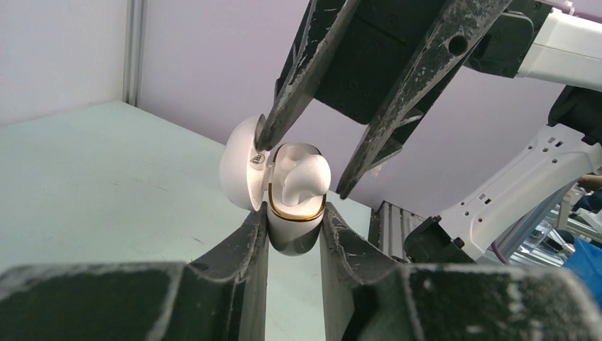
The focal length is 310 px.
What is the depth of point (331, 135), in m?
0.73
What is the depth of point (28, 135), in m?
0.55
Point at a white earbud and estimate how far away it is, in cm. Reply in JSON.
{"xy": [308, 177], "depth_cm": 10.4}
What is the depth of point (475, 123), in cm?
64.6
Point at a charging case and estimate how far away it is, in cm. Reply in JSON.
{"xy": [253, 170], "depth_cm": 10.9}
